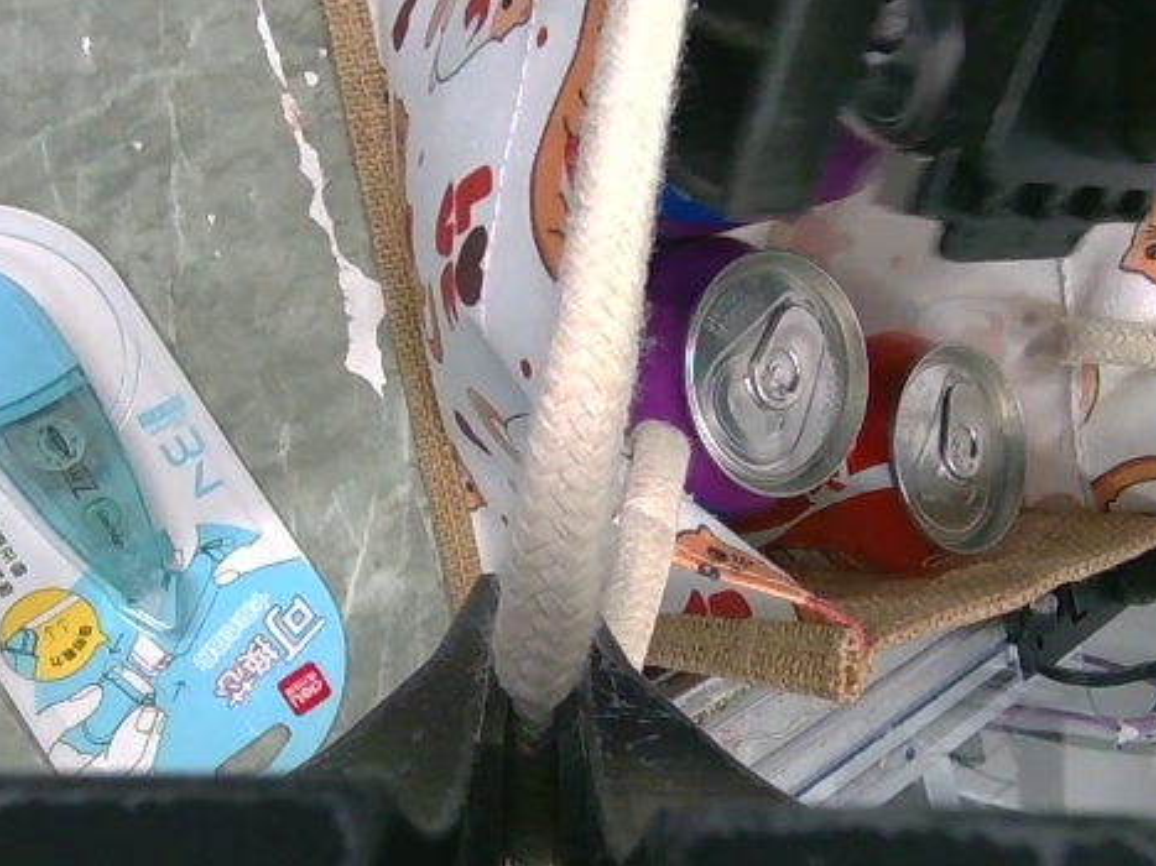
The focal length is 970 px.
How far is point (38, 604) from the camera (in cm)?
23.5
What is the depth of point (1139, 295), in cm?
24.5
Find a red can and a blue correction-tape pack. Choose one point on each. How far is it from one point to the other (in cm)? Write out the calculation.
Red can: at (927, 496), depth ≈ 23.7 cm
Blue correction-tape pack: at (134, 595), depth ≈ 23.6 cm
Offset across the image ≈ 19.5 cm
Depth offset = 23.7 − 23.6 = 0.1 cm
Total distance = √(offset across the image² + depth offset²) = √(19.5² + 0.1²) = 19.5 cm
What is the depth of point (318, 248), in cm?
27.6
